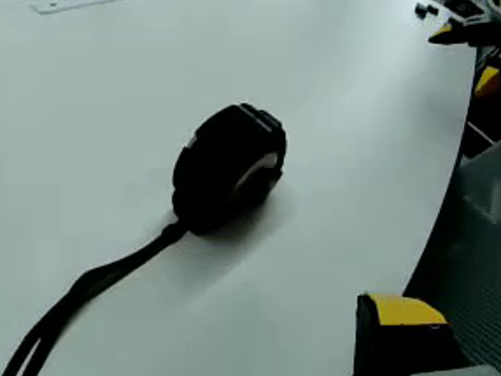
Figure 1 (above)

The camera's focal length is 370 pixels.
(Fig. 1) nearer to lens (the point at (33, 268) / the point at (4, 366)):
The point at (4, 366)
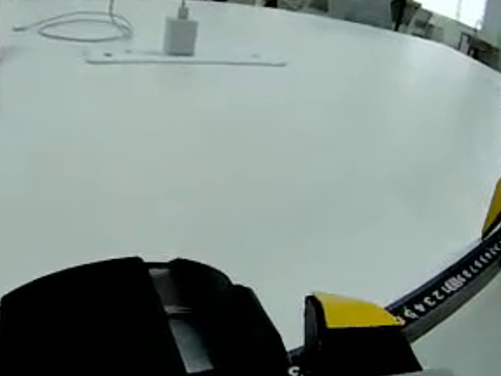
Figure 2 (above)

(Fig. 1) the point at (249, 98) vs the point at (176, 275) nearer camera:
The point at (176, 275)
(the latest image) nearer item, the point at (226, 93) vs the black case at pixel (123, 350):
The black case at pixel (123, 350)
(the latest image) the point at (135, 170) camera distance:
24.9 centimeters
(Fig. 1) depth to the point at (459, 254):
35.9 centimeters
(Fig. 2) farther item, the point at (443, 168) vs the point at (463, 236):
The point at (443, 168)
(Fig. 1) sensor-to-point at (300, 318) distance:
25.4 centimeters
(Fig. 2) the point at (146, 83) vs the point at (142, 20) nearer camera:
The point at (146, 83)
